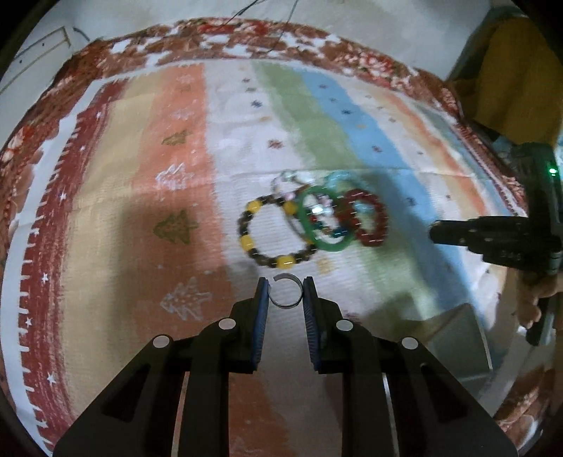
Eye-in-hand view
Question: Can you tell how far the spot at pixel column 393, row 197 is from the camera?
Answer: About 28.8cm

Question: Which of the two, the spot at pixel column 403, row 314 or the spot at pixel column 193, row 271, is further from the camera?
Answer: The spot at pixel column 403, row 314

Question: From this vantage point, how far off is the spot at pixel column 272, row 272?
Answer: About 18.7cm

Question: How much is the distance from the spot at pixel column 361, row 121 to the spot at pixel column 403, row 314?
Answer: About 36.8cm

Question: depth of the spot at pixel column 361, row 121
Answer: About 38.4cm

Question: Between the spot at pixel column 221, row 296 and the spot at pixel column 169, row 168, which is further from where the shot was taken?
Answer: The spot at pixel column 169, row 168

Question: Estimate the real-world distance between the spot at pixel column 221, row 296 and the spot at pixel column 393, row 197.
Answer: About 26.5cm

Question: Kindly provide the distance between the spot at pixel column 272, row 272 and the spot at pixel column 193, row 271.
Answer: About 6.9cm

